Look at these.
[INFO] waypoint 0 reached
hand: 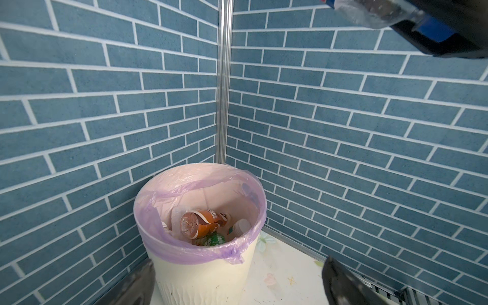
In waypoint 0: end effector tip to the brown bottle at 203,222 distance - 0.309m
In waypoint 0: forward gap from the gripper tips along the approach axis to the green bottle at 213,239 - 0.224m
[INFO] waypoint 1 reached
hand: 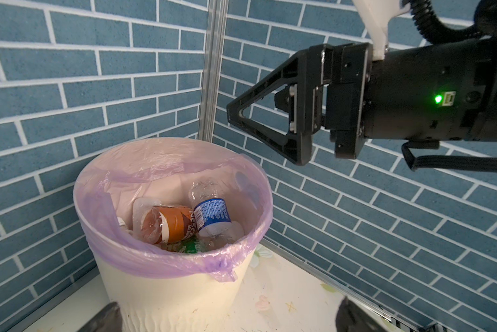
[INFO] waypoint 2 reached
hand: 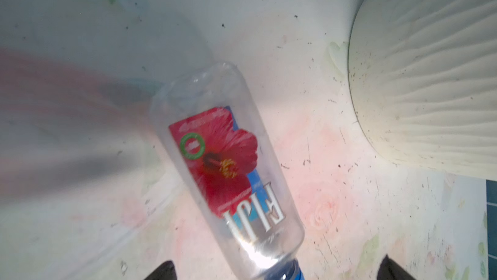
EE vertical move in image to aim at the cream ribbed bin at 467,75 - Up
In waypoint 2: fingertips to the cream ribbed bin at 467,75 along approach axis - 0.081m
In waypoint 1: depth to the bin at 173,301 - 0.252m
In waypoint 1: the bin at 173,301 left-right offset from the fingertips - 0.060m to the left
